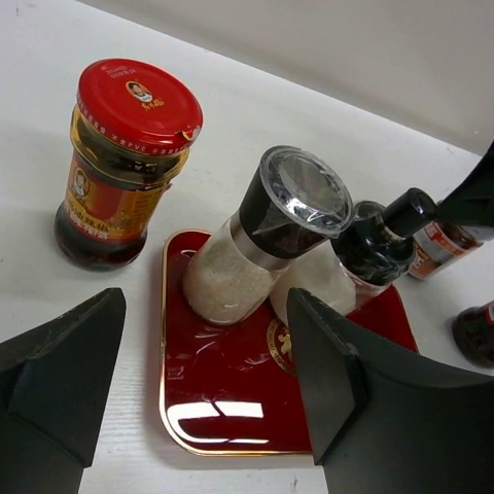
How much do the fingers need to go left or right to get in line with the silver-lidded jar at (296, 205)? Right 1.9 in.
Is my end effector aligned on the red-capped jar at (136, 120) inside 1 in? No.
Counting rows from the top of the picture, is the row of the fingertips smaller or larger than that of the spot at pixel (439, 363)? Smaller.
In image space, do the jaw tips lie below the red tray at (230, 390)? No.
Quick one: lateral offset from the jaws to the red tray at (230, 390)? Right 0.6 in.
